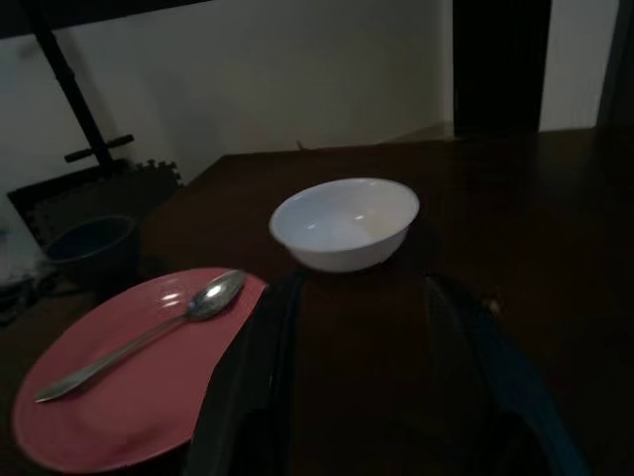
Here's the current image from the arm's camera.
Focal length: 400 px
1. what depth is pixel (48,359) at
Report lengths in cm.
31.9 centimetres
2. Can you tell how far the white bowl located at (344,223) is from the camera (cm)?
44.2 centimetres
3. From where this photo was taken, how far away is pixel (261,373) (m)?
0.070 metres
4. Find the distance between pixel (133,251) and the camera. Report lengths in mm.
451 millimetres
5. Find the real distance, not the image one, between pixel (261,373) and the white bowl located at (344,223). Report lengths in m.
0.375 metres
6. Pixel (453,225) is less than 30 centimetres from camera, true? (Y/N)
N
